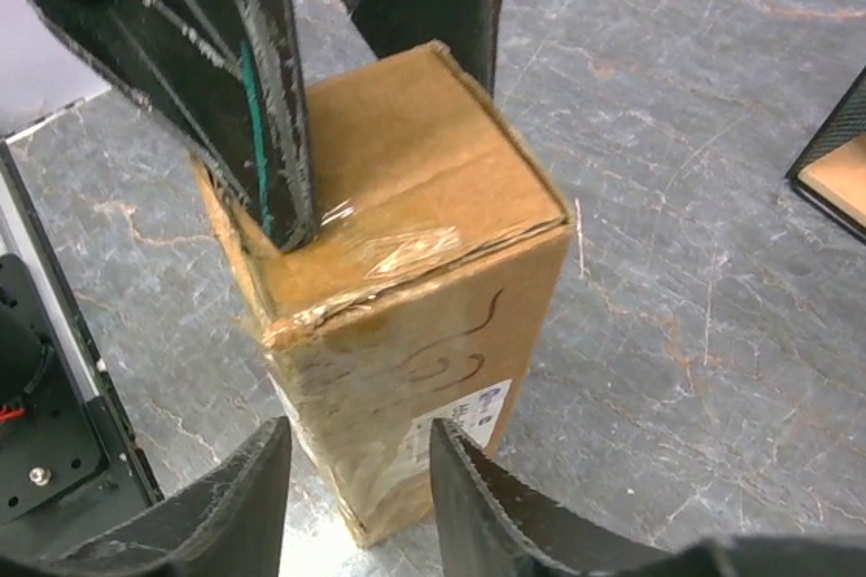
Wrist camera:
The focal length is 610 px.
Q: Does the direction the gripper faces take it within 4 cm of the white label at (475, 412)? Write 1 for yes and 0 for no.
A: 0
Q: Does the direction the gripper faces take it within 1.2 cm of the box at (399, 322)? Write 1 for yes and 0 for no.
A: 0
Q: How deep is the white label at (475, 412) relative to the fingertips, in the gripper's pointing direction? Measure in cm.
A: To be level with the white label at (475, 412), the gripper must still advance 3.7 cm.
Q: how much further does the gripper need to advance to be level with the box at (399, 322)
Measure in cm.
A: The remaining forward travel before the fingers are even with the box at (399, 322) is 1.0 cm.
